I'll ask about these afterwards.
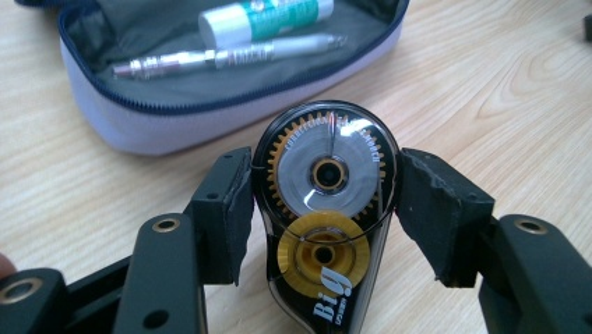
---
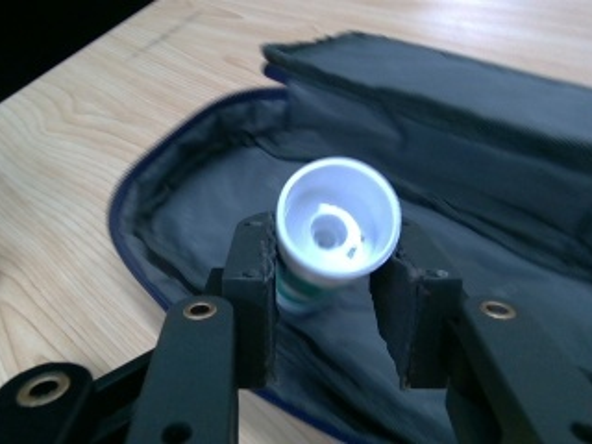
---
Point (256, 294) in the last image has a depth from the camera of 7.4 cm.
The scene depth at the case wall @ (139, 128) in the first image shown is 12.9 cm.
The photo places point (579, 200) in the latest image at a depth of 14.5 cm.
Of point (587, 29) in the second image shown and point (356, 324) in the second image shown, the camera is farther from point (587, 29) in the second image shown.
